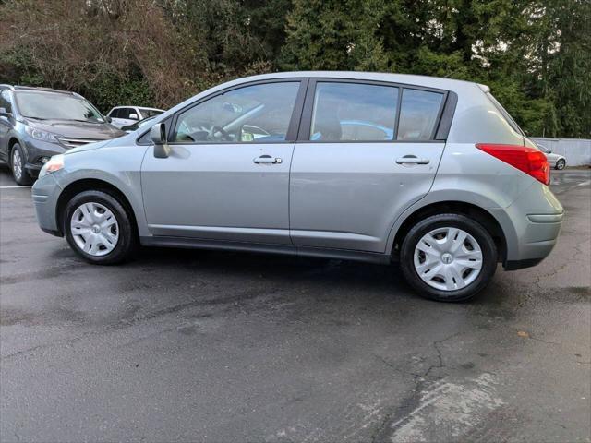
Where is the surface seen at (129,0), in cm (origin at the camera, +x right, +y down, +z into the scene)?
(-690, -921, 2112)

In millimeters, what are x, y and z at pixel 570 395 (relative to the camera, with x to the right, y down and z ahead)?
(1534, 972, 2834)

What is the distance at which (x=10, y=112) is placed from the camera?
9500 mm

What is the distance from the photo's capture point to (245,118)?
4438mm

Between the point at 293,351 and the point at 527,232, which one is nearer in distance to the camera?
the point at 293,351

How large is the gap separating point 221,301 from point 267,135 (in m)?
1.44

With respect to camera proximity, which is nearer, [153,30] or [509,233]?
[509,233]

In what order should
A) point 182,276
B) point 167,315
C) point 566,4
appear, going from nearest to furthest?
1. point 167,315
2. point 182,276
3. point 566,4

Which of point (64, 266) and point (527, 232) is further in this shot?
point (64, 266)

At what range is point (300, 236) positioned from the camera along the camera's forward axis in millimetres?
4266

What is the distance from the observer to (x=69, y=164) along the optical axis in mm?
4824

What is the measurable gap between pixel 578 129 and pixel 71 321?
104ft

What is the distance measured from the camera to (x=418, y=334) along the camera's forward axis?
141 inches

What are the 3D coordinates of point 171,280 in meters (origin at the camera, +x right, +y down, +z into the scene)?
(-1.12, 0.53, 4.57)

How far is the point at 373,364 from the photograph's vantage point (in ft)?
10.3

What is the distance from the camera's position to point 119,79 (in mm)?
21188

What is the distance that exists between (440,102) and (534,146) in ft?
2.81

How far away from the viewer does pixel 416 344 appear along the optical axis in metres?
3.42

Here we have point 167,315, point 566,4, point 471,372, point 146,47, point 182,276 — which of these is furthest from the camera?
point 566,4

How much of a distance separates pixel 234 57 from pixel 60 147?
17.0 m

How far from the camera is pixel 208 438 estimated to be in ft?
7.87

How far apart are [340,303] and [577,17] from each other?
30320 mm

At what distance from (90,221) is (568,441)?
4.18 metres
